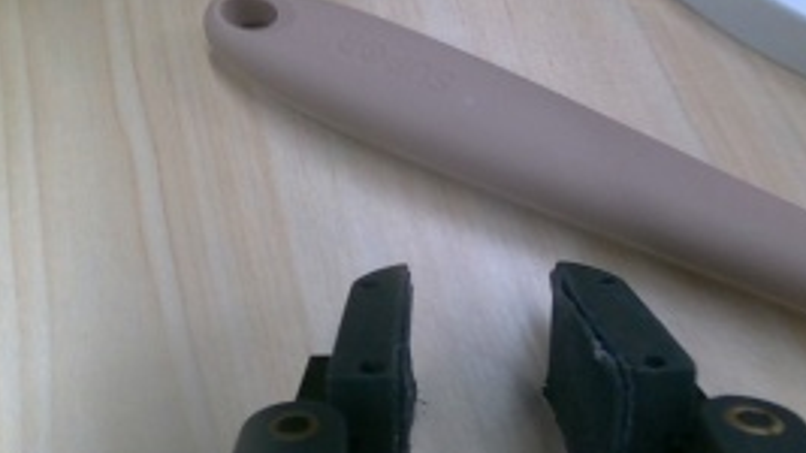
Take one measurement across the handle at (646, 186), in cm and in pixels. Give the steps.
Physical span ≈ 1.8 cm
Endpoints: (624, 242), (663, 146)
Span in pixels = √((663 − 624)² + (242 − 146)²) = 104 px
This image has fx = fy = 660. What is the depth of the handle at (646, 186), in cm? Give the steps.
Depth = focal length × physical span ÷ span in pixels = 660 × 1.8 ÷ 104 = 11.4 cm
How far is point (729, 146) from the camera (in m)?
0.13
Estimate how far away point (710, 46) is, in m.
0.14
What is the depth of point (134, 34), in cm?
14.3
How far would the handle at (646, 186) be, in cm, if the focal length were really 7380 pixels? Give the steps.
Depth = focal length × physical span ÷ span in pixels = 7380 × 1.8 ÷ 104 = 127.7 cm
